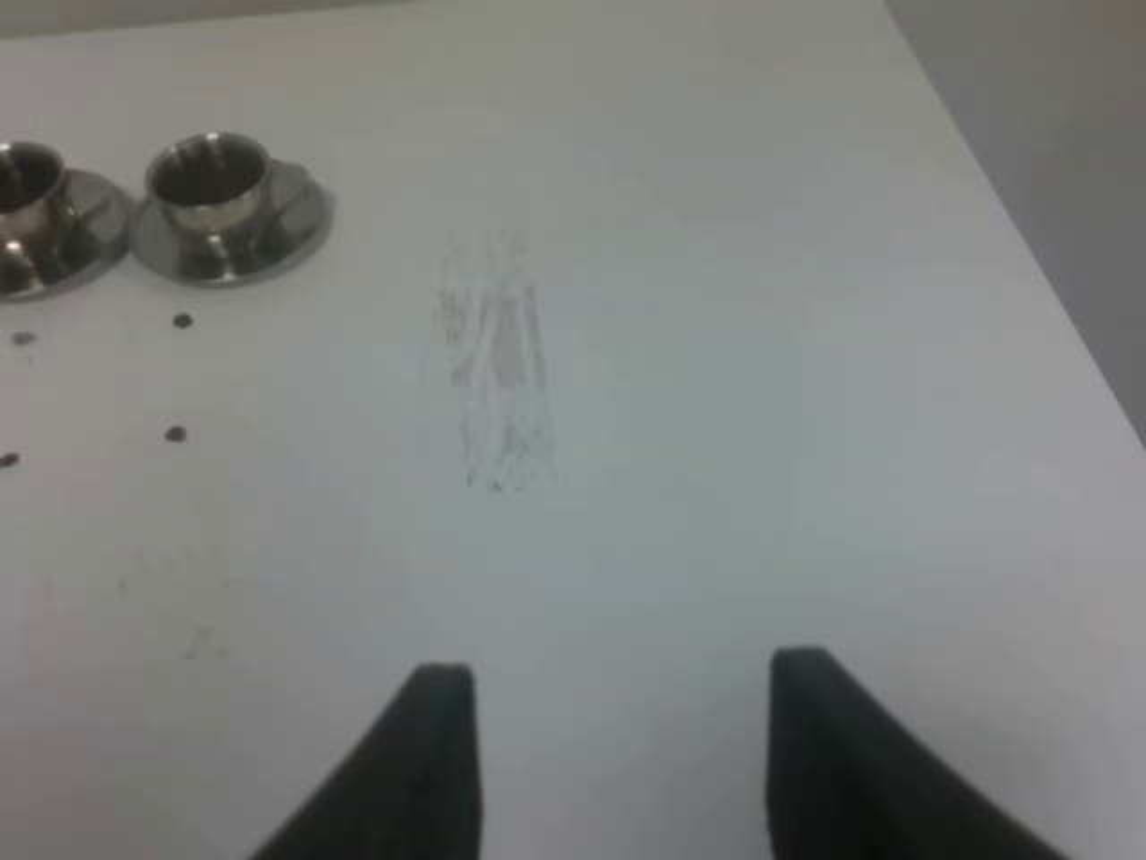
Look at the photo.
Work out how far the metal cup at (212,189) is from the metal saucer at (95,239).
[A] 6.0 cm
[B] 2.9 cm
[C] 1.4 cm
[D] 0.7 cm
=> A
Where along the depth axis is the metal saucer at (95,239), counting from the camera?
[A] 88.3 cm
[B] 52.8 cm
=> B
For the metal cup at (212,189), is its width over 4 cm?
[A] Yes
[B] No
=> A
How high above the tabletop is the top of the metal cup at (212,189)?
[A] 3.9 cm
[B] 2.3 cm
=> A
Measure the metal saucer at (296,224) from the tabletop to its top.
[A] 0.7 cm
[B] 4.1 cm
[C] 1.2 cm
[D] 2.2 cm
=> D
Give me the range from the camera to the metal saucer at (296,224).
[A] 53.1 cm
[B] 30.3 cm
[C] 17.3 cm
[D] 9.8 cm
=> A
